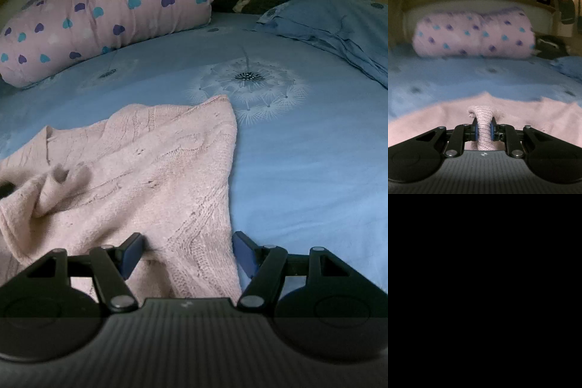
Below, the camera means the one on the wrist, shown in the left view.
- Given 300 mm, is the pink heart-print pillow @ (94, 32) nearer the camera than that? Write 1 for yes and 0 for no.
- 0
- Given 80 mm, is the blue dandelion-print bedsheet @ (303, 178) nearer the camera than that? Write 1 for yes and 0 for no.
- 0
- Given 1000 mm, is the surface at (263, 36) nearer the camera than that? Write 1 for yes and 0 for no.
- 1
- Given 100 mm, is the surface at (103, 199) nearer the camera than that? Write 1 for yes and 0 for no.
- 0
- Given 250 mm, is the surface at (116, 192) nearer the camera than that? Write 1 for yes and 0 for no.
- 1
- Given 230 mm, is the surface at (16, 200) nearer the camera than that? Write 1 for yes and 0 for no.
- 1
